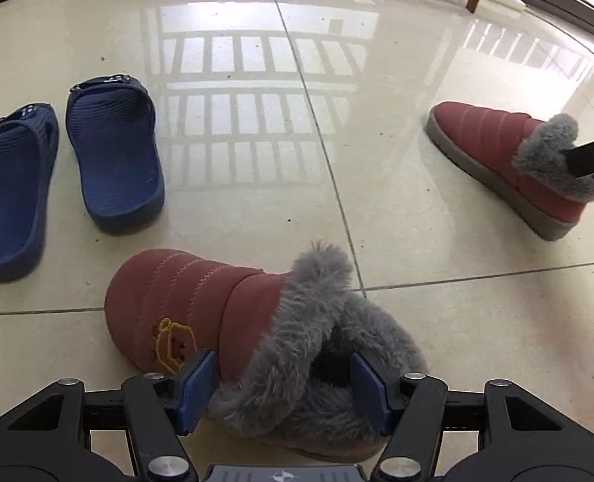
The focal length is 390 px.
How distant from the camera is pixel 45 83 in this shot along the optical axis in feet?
1.247

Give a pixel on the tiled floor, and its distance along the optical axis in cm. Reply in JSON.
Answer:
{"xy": [381, 76], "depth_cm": 46.0}

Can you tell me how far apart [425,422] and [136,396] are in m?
0.067

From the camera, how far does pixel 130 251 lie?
0.912 feet

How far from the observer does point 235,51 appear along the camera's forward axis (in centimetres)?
44.5

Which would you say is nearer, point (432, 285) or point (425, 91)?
point (432, 285)

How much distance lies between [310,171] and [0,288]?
0.280 m

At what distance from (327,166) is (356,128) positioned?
69mm

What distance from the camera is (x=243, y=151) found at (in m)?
0.349

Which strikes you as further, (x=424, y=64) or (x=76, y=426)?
(x=424, y=64)

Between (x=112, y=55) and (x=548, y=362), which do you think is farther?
(x=112, y=55)

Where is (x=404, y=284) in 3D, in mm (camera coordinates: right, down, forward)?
(84, 33, 297)

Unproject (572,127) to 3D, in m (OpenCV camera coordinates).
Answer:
(0.265, -0.113, 0.301)

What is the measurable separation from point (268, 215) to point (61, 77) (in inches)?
12.87

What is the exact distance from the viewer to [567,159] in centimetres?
28.9

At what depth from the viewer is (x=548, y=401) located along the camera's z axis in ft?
0.844

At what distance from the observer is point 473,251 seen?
1.074 ft

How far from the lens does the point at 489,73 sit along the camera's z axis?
540 millimetres
